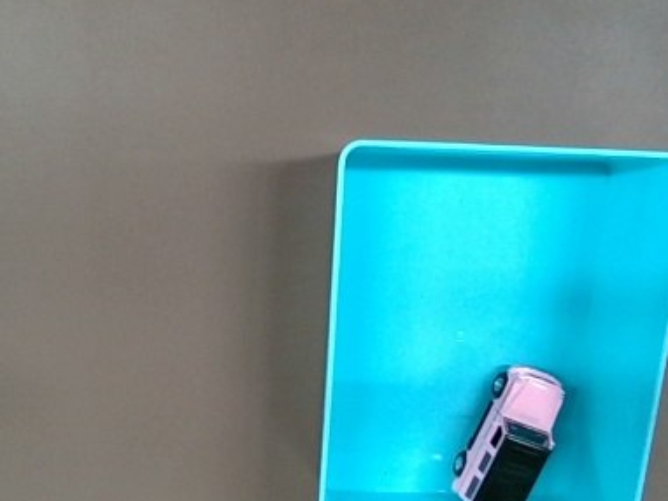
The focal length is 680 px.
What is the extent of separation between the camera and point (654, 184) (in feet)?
1.583

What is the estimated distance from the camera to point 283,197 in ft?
1.727

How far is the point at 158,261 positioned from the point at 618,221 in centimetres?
34.8

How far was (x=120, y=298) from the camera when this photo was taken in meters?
0.530

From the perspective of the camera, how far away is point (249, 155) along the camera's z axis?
1.697 ft

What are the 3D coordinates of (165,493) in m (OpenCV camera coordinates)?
(-0.146, 0.210, 0.564)

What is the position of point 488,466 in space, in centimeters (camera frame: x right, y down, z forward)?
(11.8, 16.8, 52.7)

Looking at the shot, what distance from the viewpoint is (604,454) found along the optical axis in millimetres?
521

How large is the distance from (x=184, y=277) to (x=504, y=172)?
260 millimetres

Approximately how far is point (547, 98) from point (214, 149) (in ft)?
0.831

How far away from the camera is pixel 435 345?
559mm

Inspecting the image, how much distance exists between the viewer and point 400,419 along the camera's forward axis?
566mm

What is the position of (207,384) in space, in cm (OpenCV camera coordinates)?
(-10.5, 11.1, 55.0)

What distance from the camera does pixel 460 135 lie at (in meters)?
0.531

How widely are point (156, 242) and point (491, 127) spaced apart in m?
0.271

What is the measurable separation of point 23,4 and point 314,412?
15.17 inches

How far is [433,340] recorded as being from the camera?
558mm

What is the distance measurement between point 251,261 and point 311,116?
0.121m
